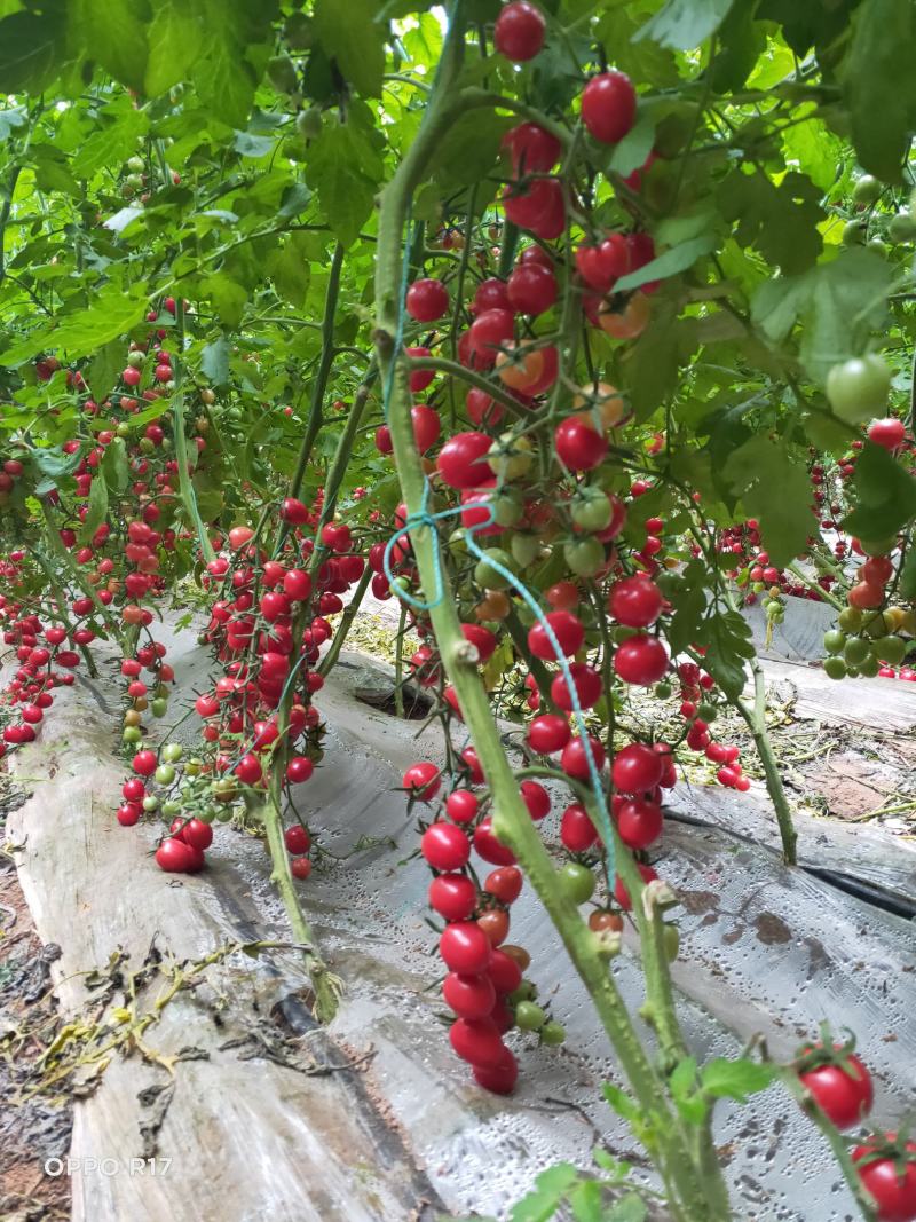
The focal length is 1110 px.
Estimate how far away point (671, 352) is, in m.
0.671
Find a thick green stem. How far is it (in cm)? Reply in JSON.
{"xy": [470, 676], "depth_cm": 53.8}
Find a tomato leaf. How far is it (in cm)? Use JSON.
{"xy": [773, 495], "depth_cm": 72.7}
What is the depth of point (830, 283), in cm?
51.4
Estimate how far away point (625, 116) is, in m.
0.549
